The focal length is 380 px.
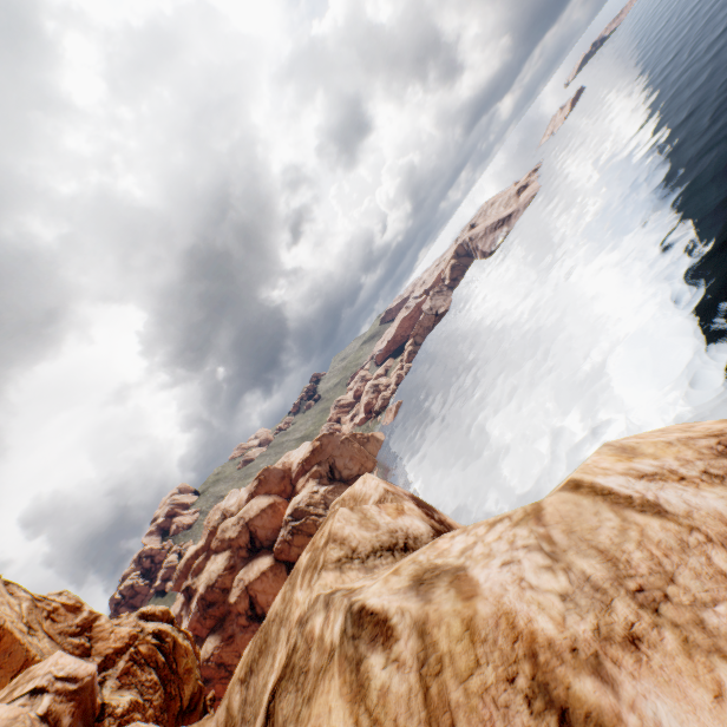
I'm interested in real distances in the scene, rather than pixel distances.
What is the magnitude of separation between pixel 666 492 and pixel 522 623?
3.49ft

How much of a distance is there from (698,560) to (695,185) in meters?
74.1

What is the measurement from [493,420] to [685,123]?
6349 cm

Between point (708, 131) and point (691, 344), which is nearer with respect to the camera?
point (691, 344)

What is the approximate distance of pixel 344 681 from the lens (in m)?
1.96

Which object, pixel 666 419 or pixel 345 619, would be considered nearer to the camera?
pixel 345 619

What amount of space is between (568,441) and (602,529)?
5075 centimetres

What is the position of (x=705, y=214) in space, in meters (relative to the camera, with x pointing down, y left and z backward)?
(-18.97, -43.48, -48.42)

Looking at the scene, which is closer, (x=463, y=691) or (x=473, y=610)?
(x=463, y=691)

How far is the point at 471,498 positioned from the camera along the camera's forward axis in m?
57.4

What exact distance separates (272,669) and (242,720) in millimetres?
1572

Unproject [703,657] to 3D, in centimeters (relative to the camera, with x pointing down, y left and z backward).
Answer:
(100, -116, -130)

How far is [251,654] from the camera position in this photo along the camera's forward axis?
15.0 ft

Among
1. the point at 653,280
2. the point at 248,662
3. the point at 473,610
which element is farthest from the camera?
the point at 653,280

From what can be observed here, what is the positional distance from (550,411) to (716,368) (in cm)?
2030

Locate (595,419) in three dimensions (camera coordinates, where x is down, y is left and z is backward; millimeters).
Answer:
(6527, -26901, -44085)

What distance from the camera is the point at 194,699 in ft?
133

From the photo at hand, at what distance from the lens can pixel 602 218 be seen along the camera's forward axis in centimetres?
7519

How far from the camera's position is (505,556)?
191 centimetres

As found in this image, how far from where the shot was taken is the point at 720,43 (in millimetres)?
74940

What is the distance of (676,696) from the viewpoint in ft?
4.05

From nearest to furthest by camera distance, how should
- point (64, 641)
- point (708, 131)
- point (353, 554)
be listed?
point (353, 554), point (64, 641), point (708, 131)

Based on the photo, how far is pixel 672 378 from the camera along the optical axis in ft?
125
